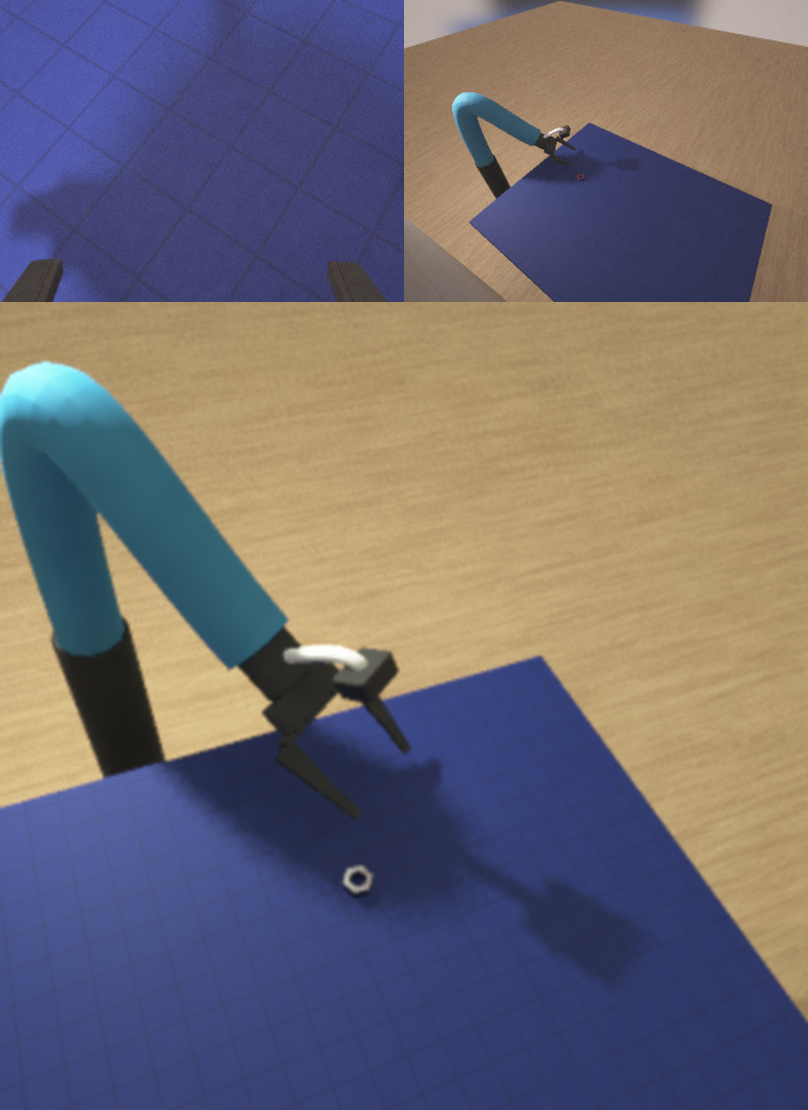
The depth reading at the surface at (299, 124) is 18.9 cm.
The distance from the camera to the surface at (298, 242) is 17.0 cm.
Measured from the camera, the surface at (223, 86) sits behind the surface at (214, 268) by 2.9 cm.
